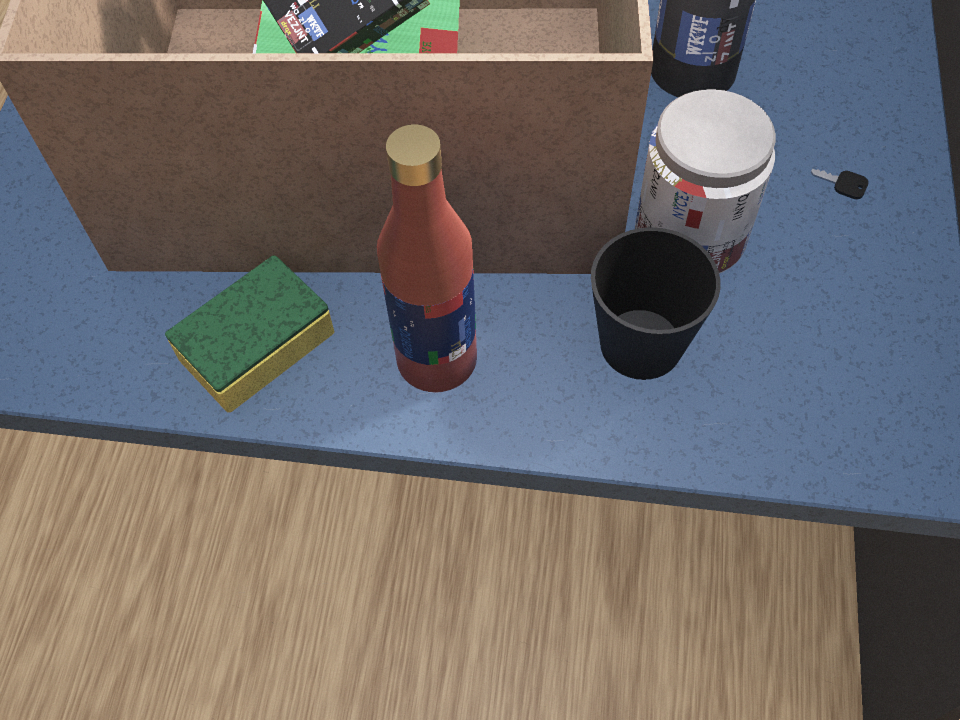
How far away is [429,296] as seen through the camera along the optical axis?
25.59 inches

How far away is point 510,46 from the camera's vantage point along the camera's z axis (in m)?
0.93

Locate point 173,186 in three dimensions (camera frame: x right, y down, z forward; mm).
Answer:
(-214, -121, 727)

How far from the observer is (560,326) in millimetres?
784

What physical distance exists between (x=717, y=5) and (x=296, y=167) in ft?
1.17

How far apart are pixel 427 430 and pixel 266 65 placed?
0.890 feet

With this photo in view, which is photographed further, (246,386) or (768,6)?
(768,6)

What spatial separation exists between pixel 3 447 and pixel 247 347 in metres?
1.02

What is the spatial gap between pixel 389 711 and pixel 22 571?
565 mm

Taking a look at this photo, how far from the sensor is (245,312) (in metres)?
0.75

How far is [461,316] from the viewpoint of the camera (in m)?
0.69

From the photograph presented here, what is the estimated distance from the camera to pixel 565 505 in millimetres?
1509

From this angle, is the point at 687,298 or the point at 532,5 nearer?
the point at 687,298

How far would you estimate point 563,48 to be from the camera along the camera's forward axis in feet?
3.04

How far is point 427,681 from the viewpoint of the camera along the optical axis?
1.39 meters

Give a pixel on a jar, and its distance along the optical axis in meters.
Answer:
[708, 171], 0.702 meters

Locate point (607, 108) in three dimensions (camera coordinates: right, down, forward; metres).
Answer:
(0.080, -0.158, 0.652)

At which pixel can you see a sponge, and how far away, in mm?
[251,333], 742 mm

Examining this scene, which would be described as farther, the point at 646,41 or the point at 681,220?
the point at 681,220
